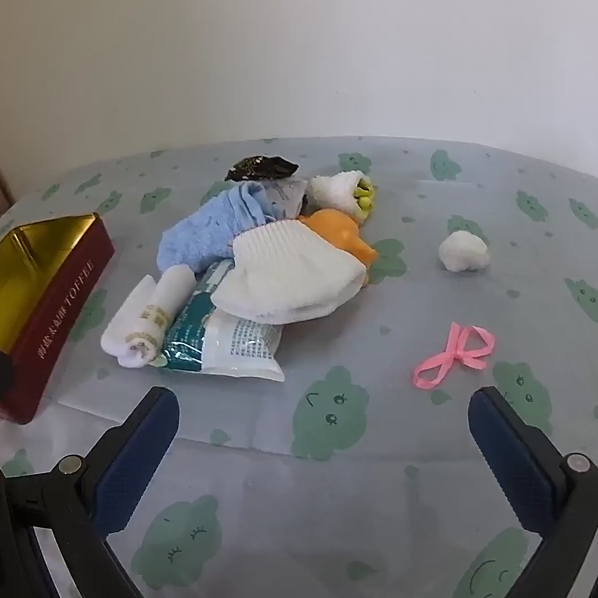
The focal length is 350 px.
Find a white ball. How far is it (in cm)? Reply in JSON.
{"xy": [465, 252], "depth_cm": 26.3}
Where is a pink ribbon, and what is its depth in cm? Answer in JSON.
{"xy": [454, 353], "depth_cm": 22.3}
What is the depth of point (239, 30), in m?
0.370
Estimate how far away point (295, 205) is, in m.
0.310
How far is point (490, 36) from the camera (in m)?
0.325
